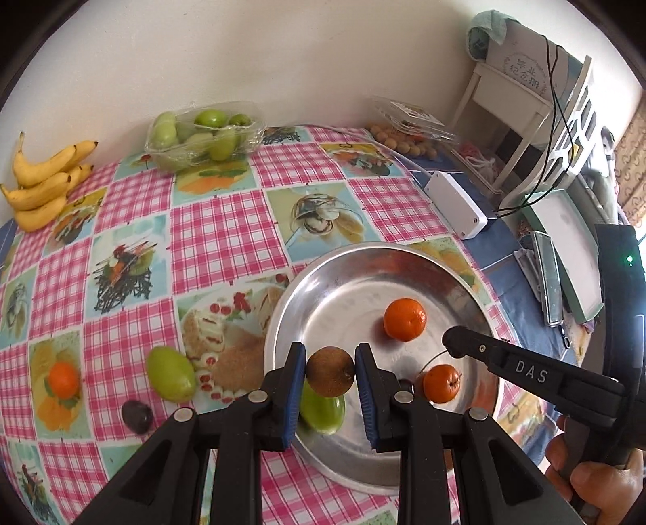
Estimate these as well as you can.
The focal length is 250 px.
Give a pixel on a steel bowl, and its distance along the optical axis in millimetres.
(347, 267), 237 millimetres
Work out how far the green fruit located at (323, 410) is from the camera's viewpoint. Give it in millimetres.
The range from the camera to the green fruit located at (323, 410) is 159 millimetres.
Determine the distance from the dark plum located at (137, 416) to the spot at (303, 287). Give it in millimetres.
A straight line from the dark plum located at (137, 416) to the spot at (303, 287) would be 178 millimetres long.
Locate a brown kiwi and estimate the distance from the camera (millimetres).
(330, 372), 107 millimetres
